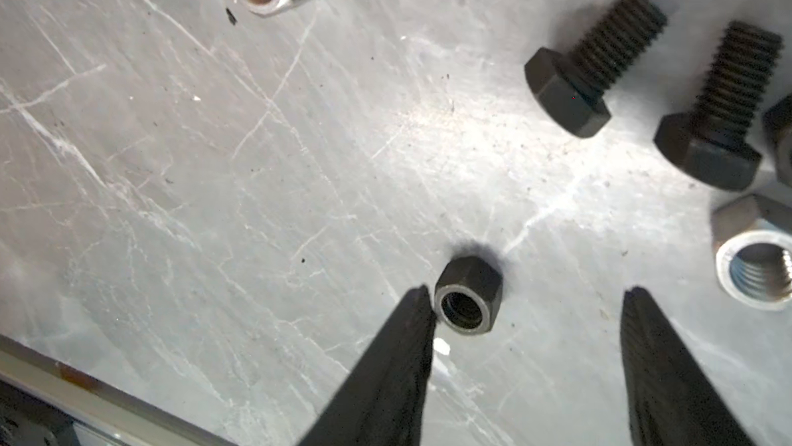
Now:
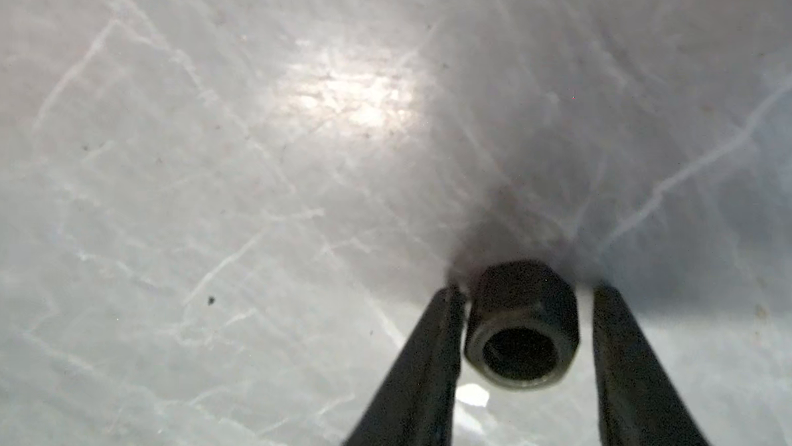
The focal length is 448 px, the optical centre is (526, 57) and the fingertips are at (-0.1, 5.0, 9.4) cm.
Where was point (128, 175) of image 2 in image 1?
[268, 186]
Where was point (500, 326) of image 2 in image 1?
[450, 290]
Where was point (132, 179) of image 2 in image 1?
[270, 188]
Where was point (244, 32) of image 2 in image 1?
[320, 121]
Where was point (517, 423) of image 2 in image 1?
[468, 372]
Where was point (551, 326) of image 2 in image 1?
[478, 295]
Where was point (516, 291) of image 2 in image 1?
[457, 271]
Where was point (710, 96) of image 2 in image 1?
[544, 174]
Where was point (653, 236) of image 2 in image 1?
[528, 253]
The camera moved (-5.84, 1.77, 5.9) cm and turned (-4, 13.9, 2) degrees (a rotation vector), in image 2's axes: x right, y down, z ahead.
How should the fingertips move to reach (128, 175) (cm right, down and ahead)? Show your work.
Match in image 1: (268, 186)
Lens distortion: small, but non-square pixels can throw off triangulation
Depth by eye ≈ 8.8 cm
Right of the camera = (x - centre x) × depth / focal length = (128 - 526) × 8.8 / 448 = -7.8 cm
Down from the camera = (y - centre y) × depth / focal length = (175 - 57) × 8.8 / 448 = 2.3 cm
Offset = (right, down, depth) - fingertips = (-7.8, 2.3, 8.8) - (-0.1, 5.0, 9.4) = (-7.7, -2.7, -0.6) cm
Between the fingers? no
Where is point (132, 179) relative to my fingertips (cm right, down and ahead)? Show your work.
Match in image 1: (270, 188)
Lens distortion: small
With the camera's turn undone = (270, 188) rotated by (4, -13.9, -2) degrees = (112, 189)
Shift in x = 112 - 132 = -20 px
Pixels from centre = 112 - 526 = -414 px
Depth = (focal length × move right - pixels from centre × move ahead) / shift = (448 × (-5.84) - (-414) × 5.9) / (-20) = (-2616.32 - (-2442.6)) / (-20) = -173.72 / (-20) = 8.7 cm
Right of the camera ≈ -7.7 cm
Down from the camera ≈ 2.2 cm
Offset = (right, down, depth) - fingertips = (-7.7, 2.2, 8.7) - (-0.1, 5.0, 9.4) = (-7.6, -2.8, -0.7) cm
Between the fingers? no
